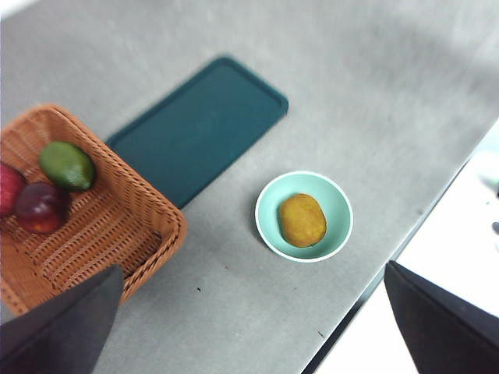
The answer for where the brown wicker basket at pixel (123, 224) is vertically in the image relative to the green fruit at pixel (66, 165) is down.
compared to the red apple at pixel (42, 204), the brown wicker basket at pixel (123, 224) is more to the right in this shot.
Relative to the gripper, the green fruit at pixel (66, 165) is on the left.
